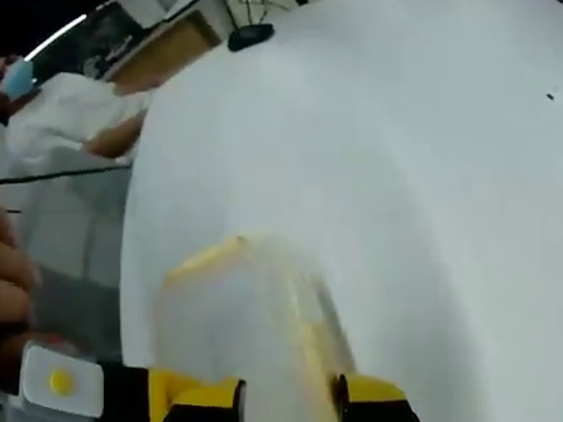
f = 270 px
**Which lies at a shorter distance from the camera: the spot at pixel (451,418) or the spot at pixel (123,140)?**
The spot at pixel (451,418), it seems.

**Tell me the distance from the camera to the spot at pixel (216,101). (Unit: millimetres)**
Depth: 395 mm.

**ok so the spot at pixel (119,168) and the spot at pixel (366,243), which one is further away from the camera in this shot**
The spot at pixel (119,168), by depth.

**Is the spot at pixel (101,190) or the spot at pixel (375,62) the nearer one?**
The spot at pixel (375,62) is nearer the lens.

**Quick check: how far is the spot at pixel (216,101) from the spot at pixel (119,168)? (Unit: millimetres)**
It's about 214 mm.

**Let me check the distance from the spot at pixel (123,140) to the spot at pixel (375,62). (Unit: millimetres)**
approx 680 mm

